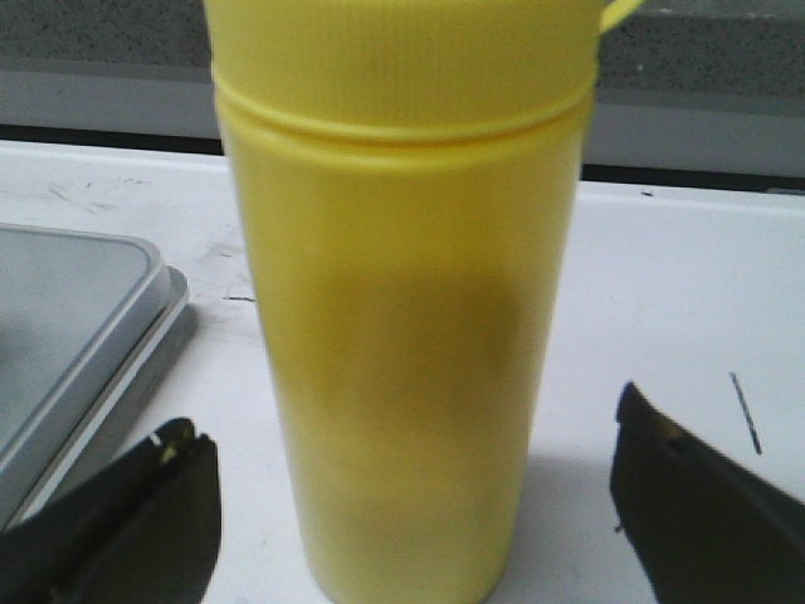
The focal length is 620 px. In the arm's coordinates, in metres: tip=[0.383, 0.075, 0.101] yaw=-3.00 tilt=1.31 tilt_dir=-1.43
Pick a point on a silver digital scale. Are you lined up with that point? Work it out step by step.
Silver digital scale: pixel (91, 302)
Going straight down, the gripper lands at: (414, 457)
Gap right in the image ≈ -0.115 m
Gap up in the image ≈ 0.103 m
Image right, in the arm's axes = (cos(yaw), sin(yaw)) = (cos(-3.00), sin(-3.00)) = (-0.990, -0.141)
Image up, in the arm's axes = (-sin(yaw), cos(yaw)) = (0.141, -0.990)
Move = gap right × image right + gap up × image up = -0.115 × (-0.990, -0.141) + 0.103 × (0.141, -0.990) = (0.128, -0.086) m
New position = tip + move = (0.383, 0.075) + (0.128, -0.086) = (0.511, -0.011) m
Length of the move = √(0.128² + (-0.086)²) = 0.154 m
Lined up (within 0.02 m)? 0.154 ≥ 0.02, so no
